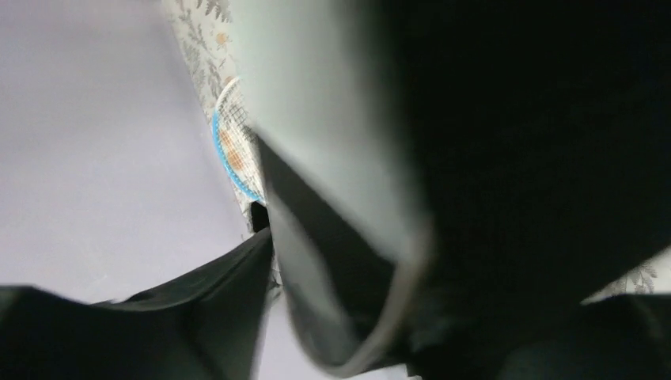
- How far does the spot at column 199, row 212 lie from the point of view of this shot?
1) 867 mm
2) 418 mm
3) 602 mm
4) 291 mm
- 3
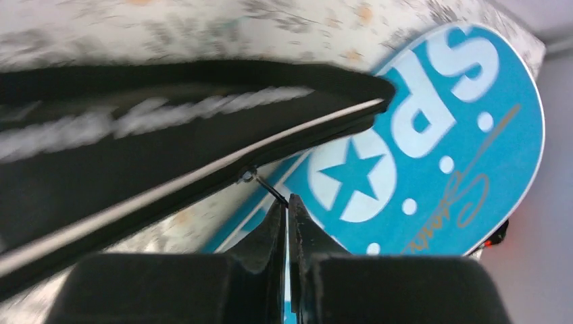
- How far does the spot at column 288, row 139 lie from the point of view of this shot?
1) 790 mm
2) 430 mm
3) 234 mm
- 3
